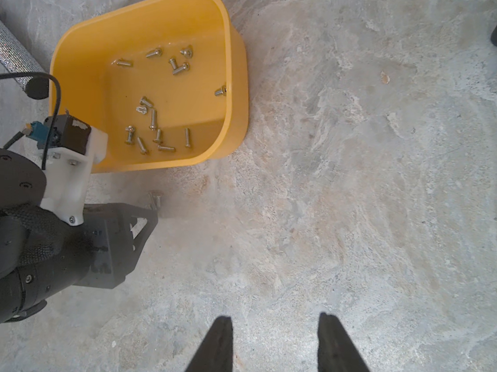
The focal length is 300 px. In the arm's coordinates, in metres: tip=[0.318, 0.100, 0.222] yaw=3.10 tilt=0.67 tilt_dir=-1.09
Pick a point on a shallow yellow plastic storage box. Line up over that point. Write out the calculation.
Shallow yellow plastic storage box: pixel (183, 18)
Going straight down, the gripper lands at: (355, 236)
Gap right in the picture ~ -0.180 m
Gap up in the picture ~ 0.220 m
Picture right, in the arm's axes = (cos(yaw), sin(yaw)) = (cos(3.10), sin(3.10)) = (-0.999, 0.042)
Picture up, in the arm's axes = (-sin(yaw), cos(yaw)) = (-0.042, -0.999)
Move = gap right * picture right + gap up * picture up = -0.180 * (-0.999, 0.042) + 0.220 * (-0.042, -0.999) = (0.171, -0.227) m
Target = tip + move = (0.318, 0.100) + (0.171, -0.227) = (0.489, -0.127) m
Distance to move = sqrt(0.171**2 + (-0.227)**2) = 0.284 m
Lined up before the move (within 0.02 m)? 0.284 >= 0.02, so no
